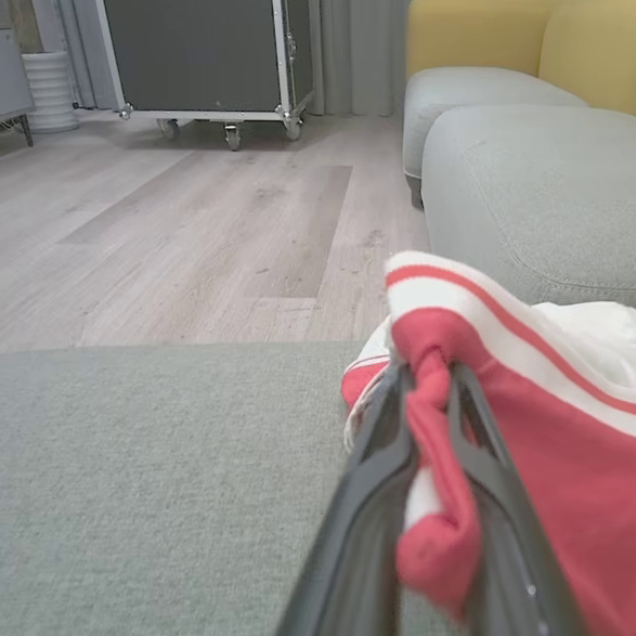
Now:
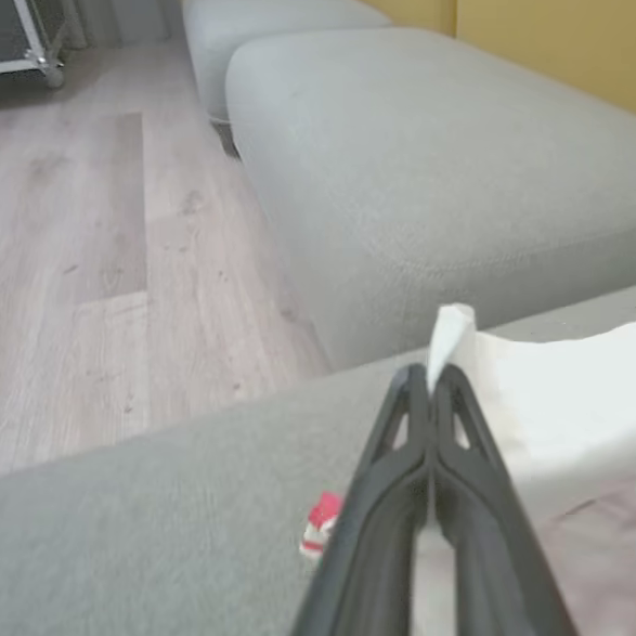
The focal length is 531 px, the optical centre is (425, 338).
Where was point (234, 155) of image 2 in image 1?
[419, 206]
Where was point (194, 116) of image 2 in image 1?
[394, 174]
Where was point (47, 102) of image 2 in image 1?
[282, 149]
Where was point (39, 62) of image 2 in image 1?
[284, 116]
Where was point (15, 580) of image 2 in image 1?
[134, 393]
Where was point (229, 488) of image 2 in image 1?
[324, 376]
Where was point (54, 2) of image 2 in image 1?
[308, 74]
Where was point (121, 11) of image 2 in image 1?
[358, 88]
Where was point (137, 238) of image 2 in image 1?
[320, 257]
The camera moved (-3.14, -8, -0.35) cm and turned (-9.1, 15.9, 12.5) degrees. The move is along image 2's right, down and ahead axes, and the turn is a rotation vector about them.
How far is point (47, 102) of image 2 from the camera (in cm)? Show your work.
Same point in image 1: (282, 149)
Lens distortion: too large to triangulate
Depth ≈ 193.1 cm
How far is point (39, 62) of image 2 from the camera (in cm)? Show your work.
Same point in image 1: (284, 116)
Lens distortion: too large to triangulate
Depth ≈ 181.6 cm
